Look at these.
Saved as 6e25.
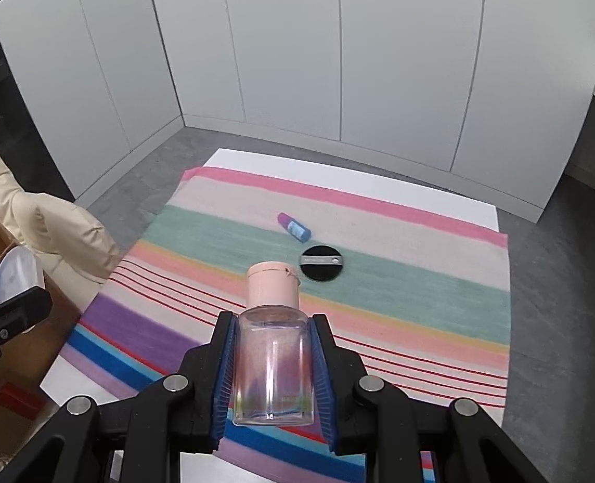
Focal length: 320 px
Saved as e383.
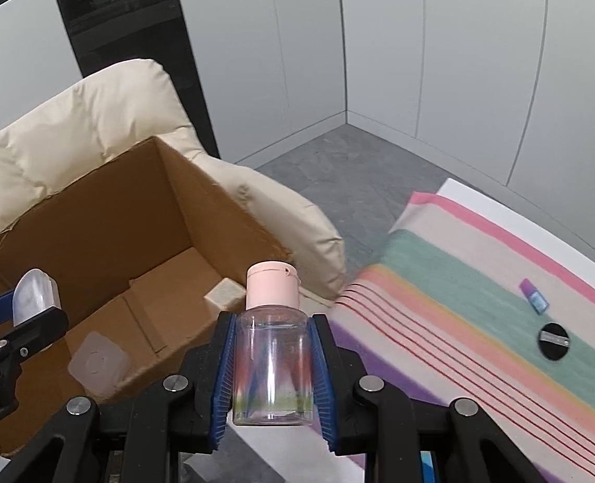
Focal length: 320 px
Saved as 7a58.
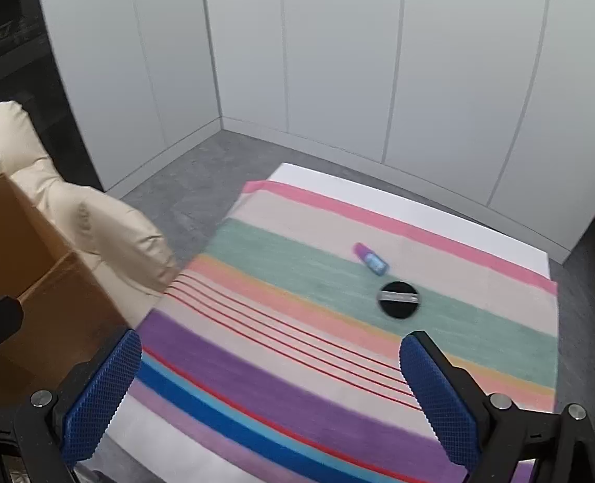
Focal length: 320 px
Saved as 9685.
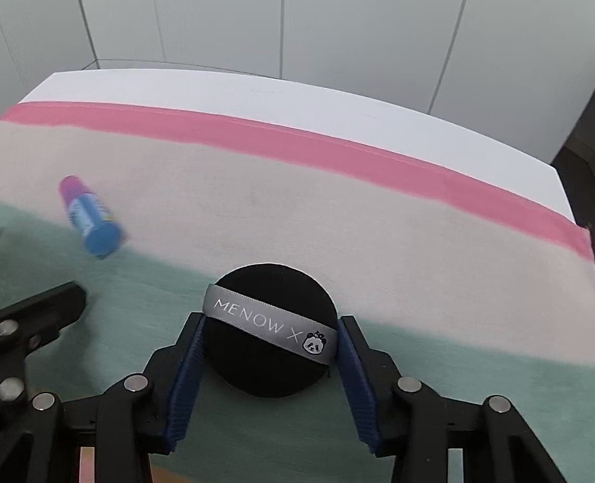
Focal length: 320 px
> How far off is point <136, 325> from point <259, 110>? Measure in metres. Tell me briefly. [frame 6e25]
approx 1.20 m
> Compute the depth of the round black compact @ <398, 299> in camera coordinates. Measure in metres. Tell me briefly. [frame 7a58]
About 0.39 m.
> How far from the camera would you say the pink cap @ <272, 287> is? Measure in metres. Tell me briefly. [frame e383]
About 0.11 m from the camera.
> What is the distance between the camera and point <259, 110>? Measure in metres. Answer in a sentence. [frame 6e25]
The depth is 1.35 m.
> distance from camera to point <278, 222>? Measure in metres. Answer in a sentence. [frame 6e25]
The depth is 0.48 m.
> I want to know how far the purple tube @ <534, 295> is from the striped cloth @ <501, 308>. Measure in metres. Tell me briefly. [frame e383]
Just about 0.06 m.
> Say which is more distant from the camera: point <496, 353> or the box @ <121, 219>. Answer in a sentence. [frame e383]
The box @ <121, 219> is further away.
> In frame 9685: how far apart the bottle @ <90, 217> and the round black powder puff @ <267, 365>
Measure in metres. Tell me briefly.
Straight line: 0.10 m.
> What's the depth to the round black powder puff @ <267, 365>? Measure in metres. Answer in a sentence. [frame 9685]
It's 0.11 m away.
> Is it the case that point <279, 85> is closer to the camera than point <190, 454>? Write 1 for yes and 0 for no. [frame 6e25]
0
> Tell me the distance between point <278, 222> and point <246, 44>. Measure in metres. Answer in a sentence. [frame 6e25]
The distance is about 1.01 m.
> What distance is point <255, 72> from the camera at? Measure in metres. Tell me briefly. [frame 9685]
Maybe 0.94 m.
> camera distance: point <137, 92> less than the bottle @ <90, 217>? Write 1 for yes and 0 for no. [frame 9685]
0
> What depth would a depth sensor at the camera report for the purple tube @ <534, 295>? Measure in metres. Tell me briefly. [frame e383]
Somewhere near 0.35 m.
